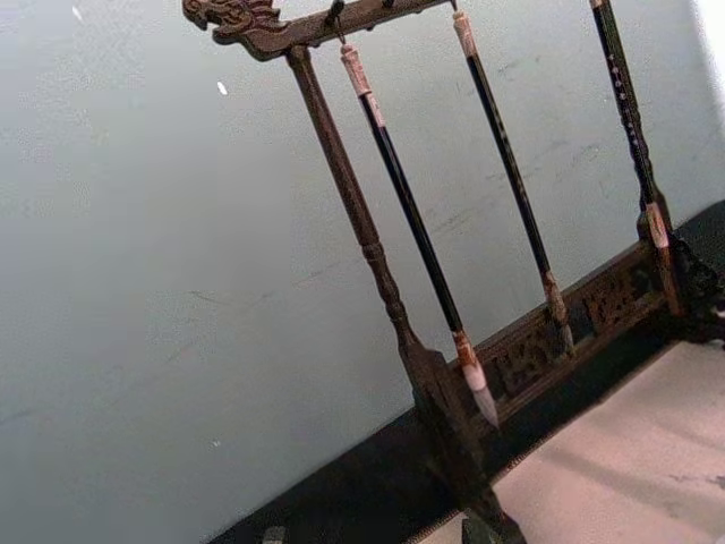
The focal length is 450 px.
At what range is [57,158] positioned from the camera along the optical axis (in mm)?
323

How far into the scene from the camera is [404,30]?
15.76 inches

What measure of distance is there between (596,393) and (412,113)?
296 millimetres

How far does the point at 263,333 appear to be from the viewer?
0.395 m

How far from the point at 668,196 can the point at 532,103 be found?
0.239 meters

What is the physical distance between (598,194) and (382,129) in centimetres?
35.5

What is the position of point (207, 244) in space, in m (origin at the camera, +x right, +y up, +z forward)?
(-0.129, 0.017, 0.368)

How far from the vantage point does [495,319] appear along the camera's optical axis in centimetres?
47.9

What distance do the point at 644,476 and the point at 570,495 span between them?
0.052m

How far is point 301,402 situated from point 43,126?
0.993 feet

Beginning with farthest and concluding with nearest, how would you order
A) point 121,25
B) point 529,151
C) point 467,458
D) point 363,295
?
point 529,151, point 363,295, point 121,25, point 467,458

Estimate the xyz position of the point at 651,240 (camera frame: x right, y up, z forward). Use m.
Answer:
(0.231, 0.020, 0.356)

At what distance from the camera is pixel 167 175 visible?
0.351 metres

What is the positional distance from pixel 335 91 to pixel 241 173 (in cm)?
10.9

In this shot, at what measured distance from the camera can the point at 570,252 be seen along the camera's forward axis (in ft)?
1.649

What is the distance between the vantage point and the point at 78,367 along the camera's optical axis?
347 millimetres

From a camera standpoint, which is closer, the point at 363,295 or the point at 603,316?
the point at 603,316

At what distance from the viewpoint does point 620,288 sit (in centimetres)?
35.0

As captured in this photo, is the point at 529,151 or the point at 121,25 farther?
the point at 529,151

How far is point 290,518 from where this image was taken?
1.224 ft

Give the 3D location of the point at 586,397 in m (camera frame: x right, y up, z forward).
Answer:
(0.190, -0.113, 0.379)

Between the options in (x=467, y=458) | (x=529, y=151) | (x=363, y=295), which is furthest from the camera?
(x=529, y=151)

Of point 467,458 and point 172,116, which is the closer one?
point 467,458
